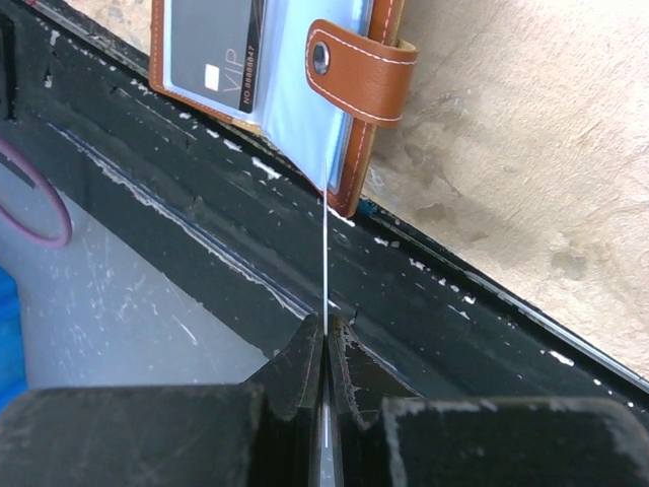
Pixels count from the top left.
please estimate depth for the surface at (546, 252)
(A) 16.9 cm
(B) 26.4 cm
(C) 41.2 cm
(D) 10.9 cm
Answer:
A
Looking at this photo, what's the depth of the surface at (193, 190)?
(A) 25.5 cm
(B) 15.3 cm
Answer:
A
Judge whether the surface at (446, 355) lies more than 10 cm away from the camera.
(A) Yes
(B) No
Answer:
A
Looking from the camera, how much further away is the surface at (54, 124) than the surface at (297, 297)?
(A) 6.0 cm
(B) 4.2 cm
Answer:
A
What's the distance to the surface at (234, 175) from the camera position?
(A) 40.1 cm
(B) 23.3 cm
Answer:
B
